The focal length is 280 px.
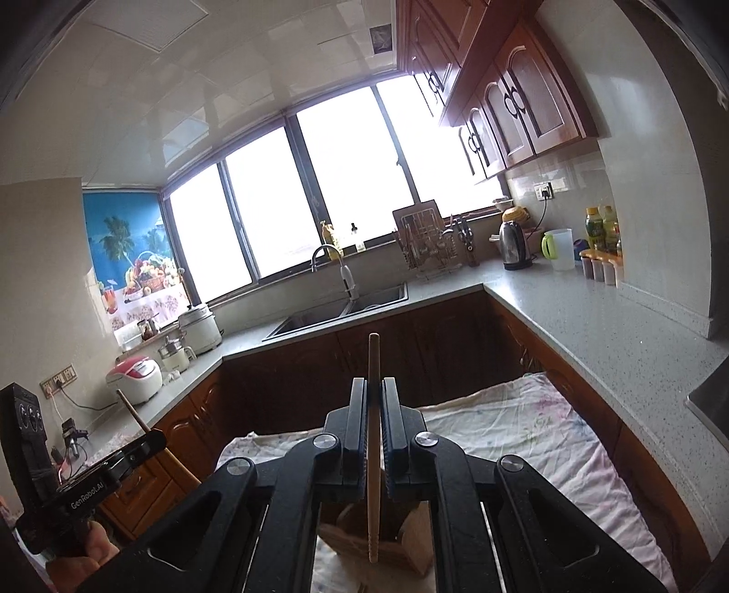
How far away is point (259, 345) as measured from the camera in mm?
1392

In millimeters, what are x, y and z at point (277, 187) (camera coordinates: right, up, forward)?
(-695, 935, 1870)

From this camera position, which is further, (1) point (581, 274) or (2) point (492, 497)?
(1) point (581, 274)

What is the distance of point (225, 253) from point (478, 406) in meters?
2.167

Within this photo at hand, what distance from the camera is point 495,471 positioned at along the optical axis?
2.52 inches

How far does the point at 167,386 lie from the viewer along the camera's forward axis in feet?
3.890

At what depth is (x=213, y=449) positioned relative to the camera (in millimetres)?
1134

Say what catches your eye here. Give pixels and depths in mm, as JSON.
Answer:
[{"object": "grey counter", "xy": [592, 329], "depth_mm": 512}]

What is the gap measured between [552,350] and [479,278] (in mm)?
708

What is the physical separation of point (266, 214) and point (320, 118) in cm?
84.0

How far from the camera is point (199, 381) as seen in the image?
3.954 ft

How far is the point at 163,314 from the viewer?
1744 millimetres

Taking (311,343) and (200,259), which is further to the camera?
(200,259)

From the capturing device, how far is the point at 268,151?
1789 mm

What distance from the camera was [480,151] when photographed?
123.7 centimetres

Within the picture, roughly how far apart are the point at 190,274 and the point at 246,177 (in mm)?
970

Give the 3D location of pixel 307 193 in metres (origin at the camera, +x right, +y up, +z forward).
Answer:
(-0.450, 0.856, 1.846)

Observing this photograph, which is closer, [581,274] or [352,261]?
[581,274]
